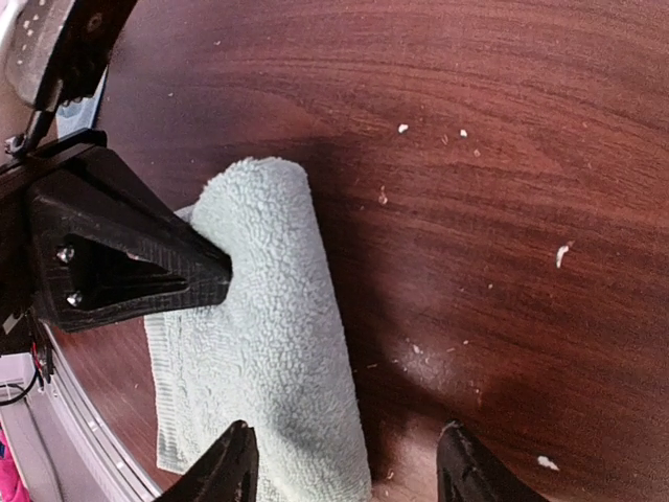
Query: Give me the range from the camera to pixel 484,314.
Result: about 0.103 m
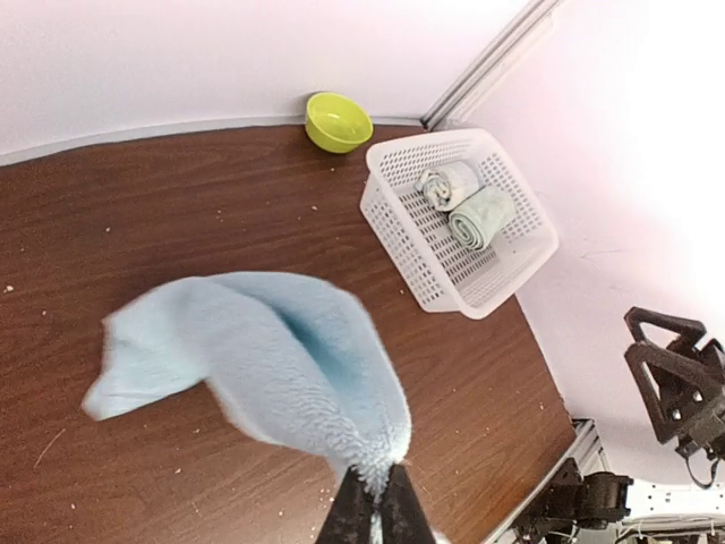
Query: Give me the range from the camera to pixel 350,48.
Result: about 0.498 m
